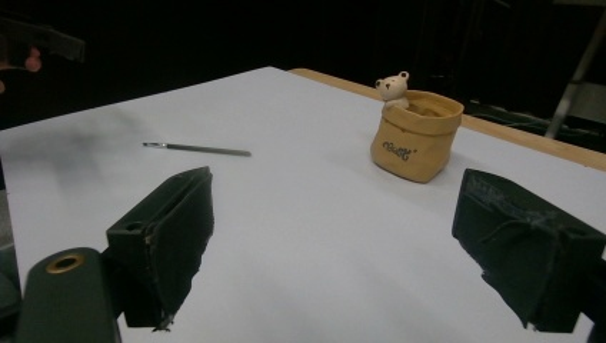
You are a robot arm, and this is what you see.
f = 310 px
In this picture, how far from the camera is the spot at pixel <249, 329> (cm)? 20.1 cm
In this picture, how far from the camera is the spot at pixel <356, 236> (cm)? 26.8 cm
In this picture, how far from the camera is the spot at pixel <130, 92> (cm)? 102.6 cm
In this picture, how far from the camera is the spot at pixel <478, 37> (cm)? 144.6 cm
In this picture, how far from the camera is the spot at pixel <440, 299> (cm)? 21.6 cm
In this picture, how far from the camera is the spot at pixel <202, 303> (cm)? 21.7 cm
